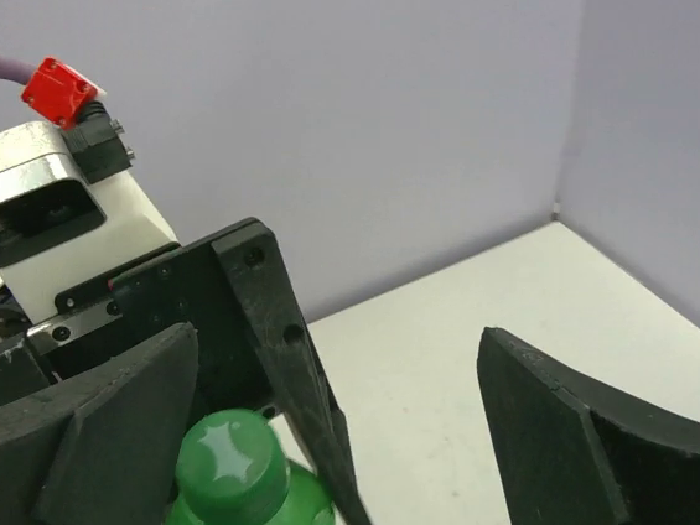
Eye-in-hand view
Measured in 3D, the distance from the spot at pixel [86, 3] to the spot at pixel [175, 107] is 14 cm.
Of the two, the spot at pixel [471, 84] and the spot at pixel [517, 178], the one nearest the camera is the spot at pixel [471, 84].
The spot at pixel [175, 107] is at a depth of 63 cm.
